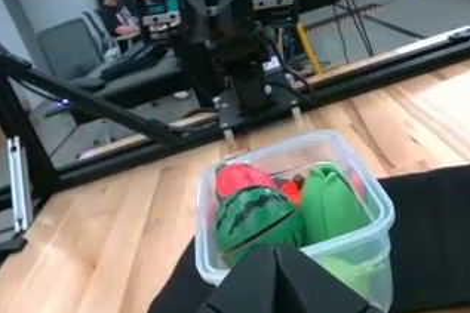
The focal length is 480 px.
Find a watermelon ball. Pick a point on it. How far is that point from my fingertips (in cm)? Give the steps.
Where the fingertips would meet: pixel (279, 261), depth ≈ 10.9 cm
Watermelon ball: pixel (257, 215), depth ≈ 30.5 cm
Forward = object depth - fingertip depth = 30.5 - 10.9 = 19.6 cm
Right of the fingertips ≈ 0.5 cm
Down from the fingertips ≈ 0.4 cm
Total distance = √(forward² + right² + down²) = √(19.6² + 0.5² + 0.4²) = 19.6 cm
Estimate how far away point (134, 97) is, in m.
1.111
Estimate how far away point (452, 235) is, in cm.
36.0
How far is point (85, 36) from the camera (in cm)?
349.5
